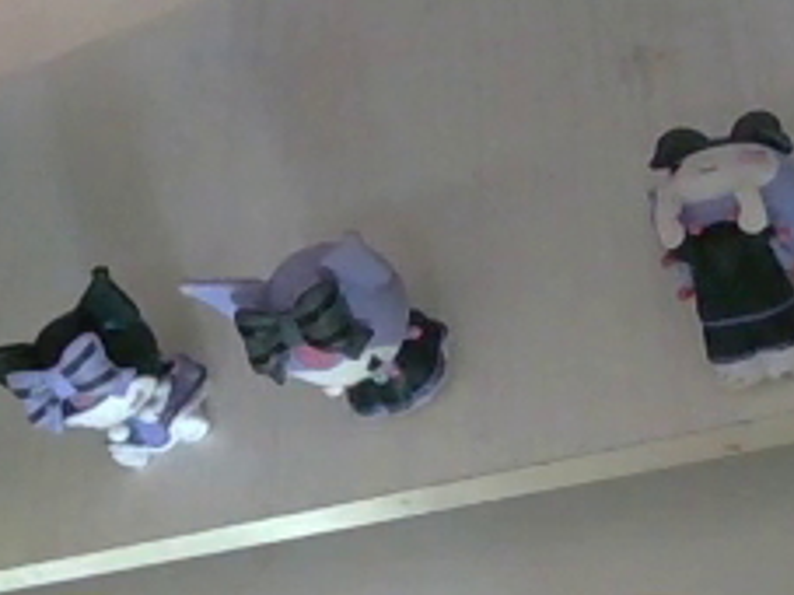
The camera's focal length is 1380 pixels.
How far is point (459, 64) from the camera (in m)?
0.41
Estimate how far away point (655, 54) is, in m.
0.38
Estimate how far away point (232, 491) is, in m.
0.37
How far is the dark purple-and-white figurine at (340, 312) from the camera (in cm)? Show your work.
Physical size ≈ 3.9 cm
Edge pixels: (268, 375), (392, 267)
Size in pixels = sqrt((392 - 268)^2 + (375 - 267)^2) = 164 px
Depth = focal length * physical size / size in pixels = 1380 * 3.9 / 164 = 32.8 cm
